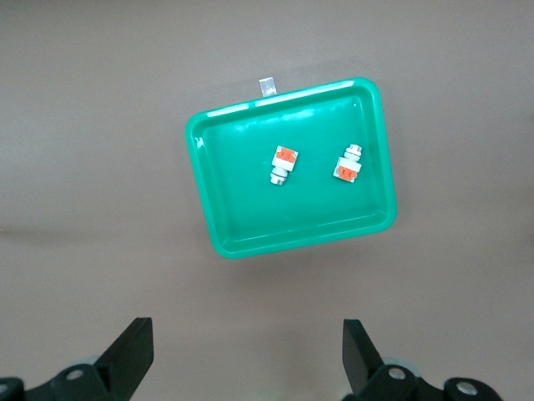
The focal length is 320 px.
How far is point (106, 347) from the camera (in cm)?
68.5
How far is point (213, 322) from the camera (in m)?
0.659
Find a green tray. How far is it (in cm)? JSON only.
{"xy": [256, 216], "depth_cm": 60.3}
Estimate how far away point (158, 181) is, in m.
0.600
